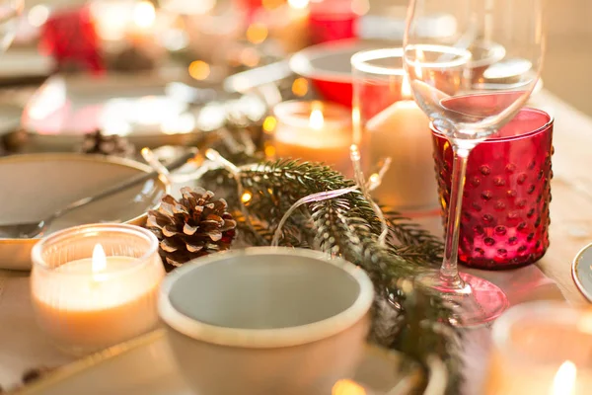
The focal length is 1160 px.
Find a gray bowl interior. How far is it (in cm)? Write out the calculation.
Location: (263, 291)
Edge pixels: (169, 295), (358, 289)
Size in the image = √((358 − 169)² + (295 − 289)²) = 189 px
True size ≈ 10.3 cm
Depth = focal length × true size ÷ size in the image = 1160 × 10.3 ÷ 189 = 63.2 cm
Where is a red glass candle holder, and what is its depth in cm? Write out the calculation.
Location: (503, 194)
Edge pixels: (491, 269), (523, 109)
Size in the image = √((523 − 491)² + (269 − 109)²) = 163 px
True size ≈ 10.9 cm
Depth = focal length × true size ÷ size in the image = 1160 × 10.9 ÷ 163 = 77.6 cm
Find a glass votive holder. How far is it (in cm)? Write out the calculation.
Location: (393, 131)
Edge pixels: (369, 50), (416, 210)
Size in the image = √((416 − 369)² + (210 − 50)²) = 167 px
True size ≈ 12.6 cm
Depth = focal length × true size ÷ size in the image = 1160 × 12.6 ÷ 167 = 87.5 cm
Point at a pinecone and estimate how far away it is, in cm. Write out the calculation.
Location: (190, 226)
Edge pixels: (156, 236), (231, 215)
Size in the image = √((231 − 156)² + (236 − 215)²) = 78 px
True size ≈ 5.0 cm
Depth = focal length × true size ÷ size in the image = 1160 × 5.0 ÷ 78 = 74.4 cm
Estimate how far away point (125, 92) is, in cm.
120.4
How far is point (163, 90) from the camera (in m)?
1.212
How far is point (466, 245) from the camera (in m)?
0.790
